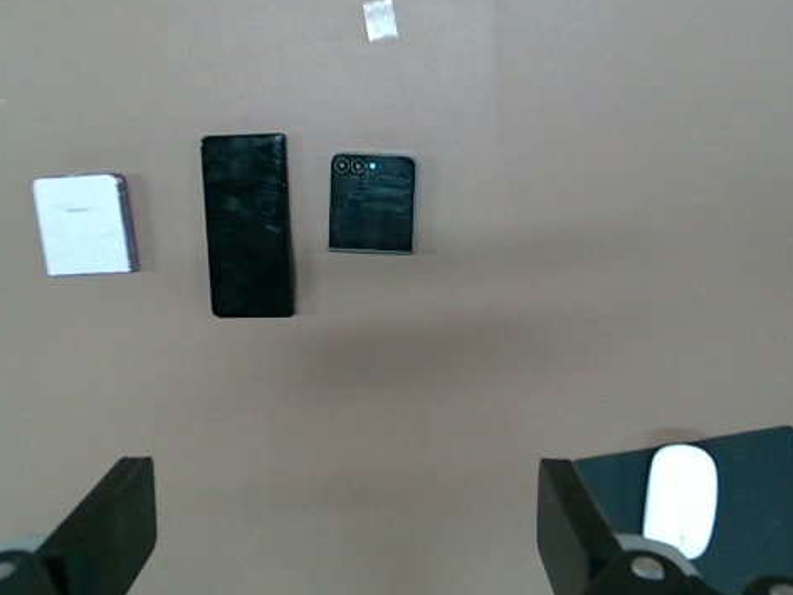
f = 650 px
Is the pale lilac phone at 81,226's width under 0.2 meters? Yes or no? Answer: yes
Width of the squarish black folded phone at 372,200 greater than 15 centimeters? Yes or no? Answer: no
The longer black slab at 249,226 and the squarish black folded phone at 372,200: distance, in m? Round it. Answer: 0.11 meters
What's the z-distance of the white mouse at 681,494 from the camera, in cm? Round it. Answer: 58 centimeters
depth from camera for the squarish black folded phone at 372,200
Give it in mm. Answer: 550 millimeters
